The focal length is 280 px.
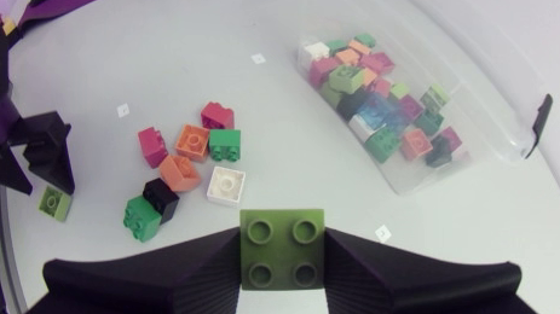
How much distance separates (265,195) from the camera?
284 millimetres

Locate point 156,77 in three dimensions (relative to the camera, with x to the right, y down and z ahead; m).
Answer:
(-0.169, -0.109, 0.340)

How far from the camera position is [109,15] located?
403mm

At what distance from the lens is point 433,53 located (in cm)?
15.8

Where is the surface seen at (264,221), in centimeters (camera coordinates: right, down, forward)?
(-0.6, 2.3, 9.6)

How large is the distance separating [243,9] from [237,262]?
1.493ft

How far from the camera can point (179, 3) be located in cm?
42.7

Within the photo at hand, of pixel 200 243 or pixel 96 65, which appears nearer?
pixel 200 243

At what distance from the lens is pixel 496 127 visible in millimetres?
138

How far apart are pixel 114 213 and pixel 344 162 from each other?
26.4 centimetres

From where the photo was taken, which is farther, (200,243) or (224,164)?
(224,164)

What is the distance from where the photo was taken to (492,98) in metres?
0.262

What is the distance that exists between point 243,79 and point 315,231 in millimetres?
293

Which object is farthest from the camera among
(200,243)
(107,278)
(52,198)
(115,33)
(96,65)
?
(115,33)

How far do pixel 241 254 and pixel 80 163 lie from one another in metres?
0.288

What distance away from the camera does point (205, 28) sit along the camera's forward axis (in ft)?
1.301

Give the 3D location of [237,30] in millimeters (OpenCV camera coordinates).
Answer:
(-68, -200, 400)

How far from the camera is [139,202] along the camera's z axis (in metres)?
0.232

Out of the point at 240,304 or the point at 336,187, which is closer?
the point at 240,304

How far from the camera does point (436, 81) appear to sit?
166 millimetres

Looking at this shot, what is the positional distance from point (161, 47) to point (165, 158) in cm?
20.0

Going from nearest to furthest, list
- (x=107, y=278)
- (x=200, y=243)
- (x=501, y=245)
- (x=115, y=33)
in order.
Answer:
(x=107, y=278) < (x=200, y=243) < (x=501, y=245) < (x=115, y=33)

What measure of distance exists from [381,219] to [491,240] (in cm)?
18.9
